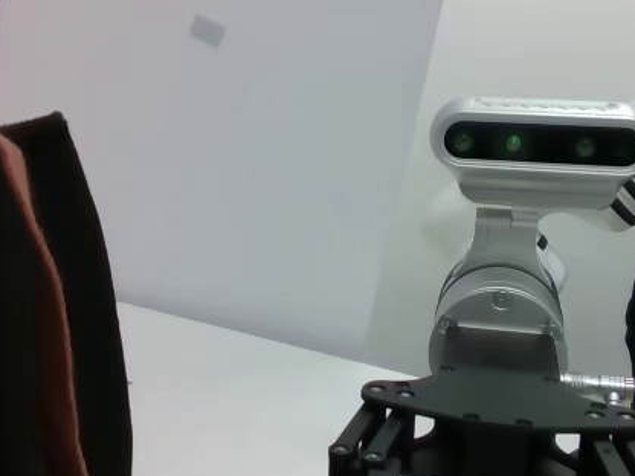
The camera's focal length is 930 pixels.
> Out of the surface at column 229, row 472 and the surface at column 226, row 93, which is closer in?
surface at column 229, row 472
> Find the depth of the surface at column 154, row 25. Report lengths in centimetres.
86
> Has the surface at column 80, row 109 got more than 40 centimetres of space between it and the camera? Reply YES or NO.
YES
> camera to the surface at column 365, row 215 distance pls
Report lengths in centimetres.
87
> Range to the surface at column 335, row 171, in centimetres?
87
